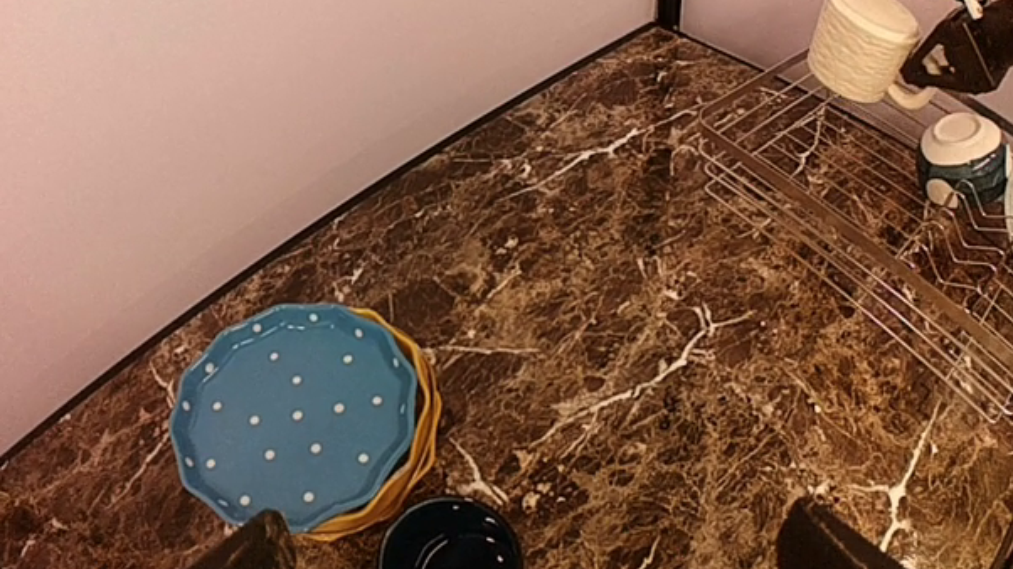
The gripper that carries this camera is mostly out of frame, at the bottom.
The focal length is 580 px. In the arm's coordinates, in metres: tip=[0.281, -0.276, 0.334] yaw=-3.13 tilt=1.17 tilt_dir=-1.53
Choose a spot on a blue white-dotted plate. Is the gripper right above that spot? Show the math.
Blue white-dotted plate: pixel (293, 418)
Spot straight below the gripper: below the picture
Gap right in the picture ~ -0.196 m
Gap up in the picture ~ 0.148 m
Picture right, in the arm's axes = (cos(yaw), sin(yaw)) = (cos(-3.13), sin(-3.13)) = (-1.000, -0.012)
Picture up, in the arm's axes = (-sin(yaw), cos(yaw)) = (0.012, -1.000)
Move = gap right * picture right + gap up * picture up = -0.196 * (-1.000, -0.012) + 0.148 * (0.012, -1.000) = (0.198, -0.146) m
Goal = tip + move = (0.281, -0.276) + (0.198, -0.146) = (0.479, -0.422) m
Length of the move = sqrt(0.198**2 + (-0.146)**2) = 0.246 m
Lined up (within 0.02 m)? 0.246 >= 0.02, so no
